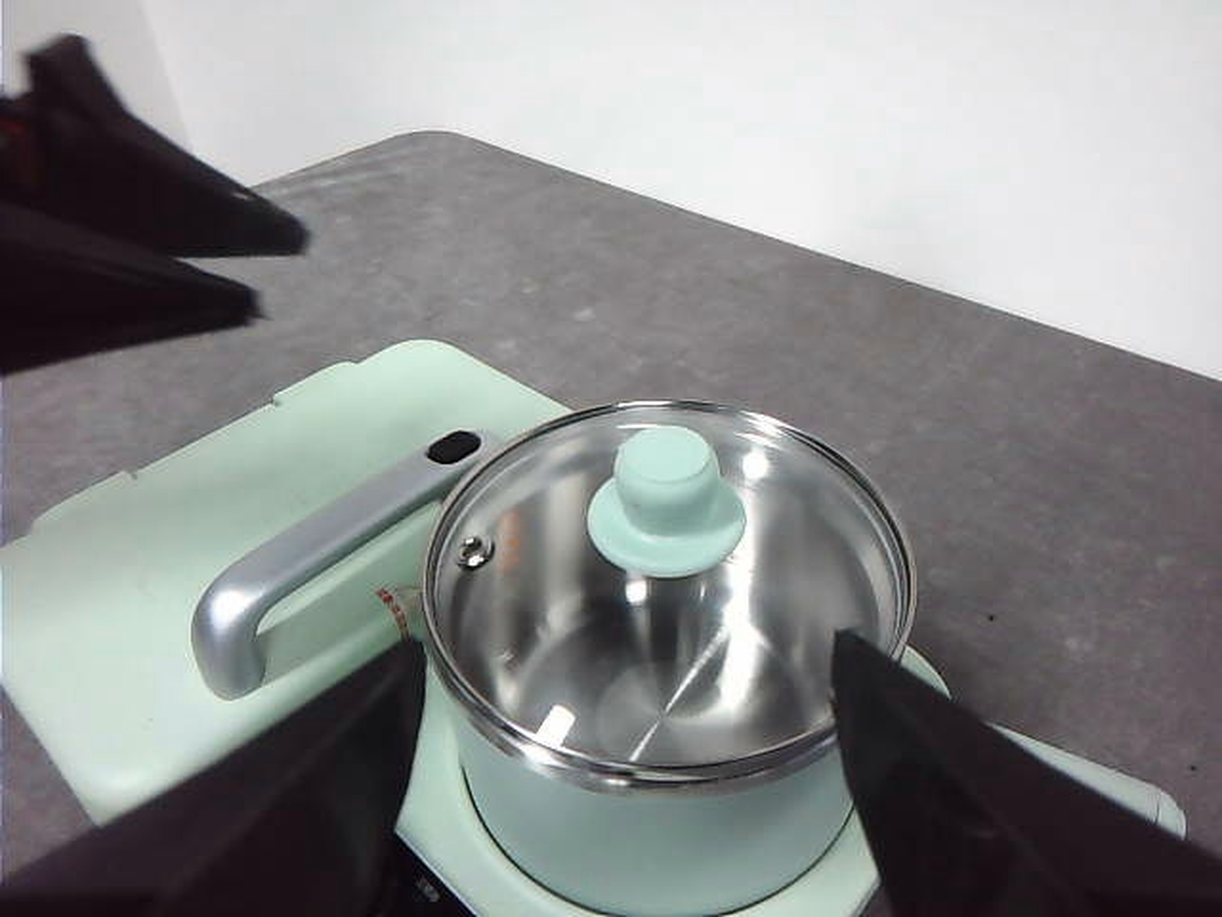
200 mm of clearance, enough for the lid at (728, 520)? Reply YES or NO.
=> YES.
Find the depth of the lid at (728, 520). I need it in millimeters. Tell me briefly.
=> Close to 262 mm.
